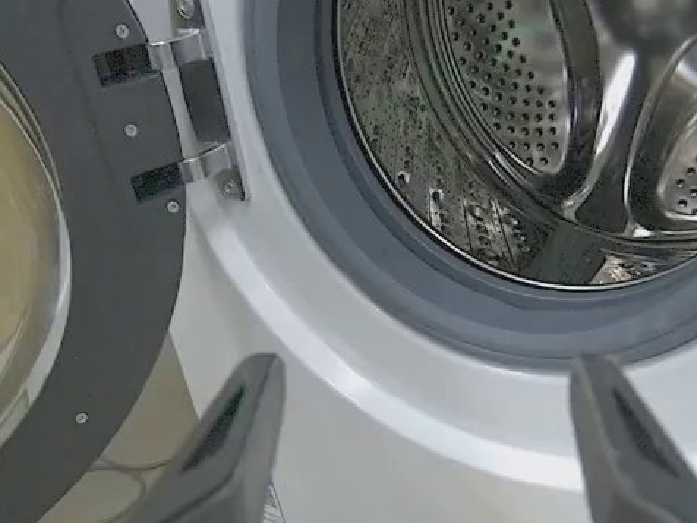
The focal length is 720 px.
Seen from the camera, the point at x=30, y=345 lies at a depth of 44.5 cm.
A string stretched from the point at x=113, y=157 to the point at x=445, y=120 would measure 46.9 cm.
From the camera's viewpoint, the closer of the point at x=444, y=5 and the point at x=177, y=65 is the point at x=177, y=65.
The depth of the point at x=536, y=246 is 75.9 cm.
The point at x=113, y=157 has a depth from the camera of 45.4 cm.
Of the point at x=445, y=120 and the point at x=442, y=292, the more distant from the viewpoint is the point at x=445, y=120.
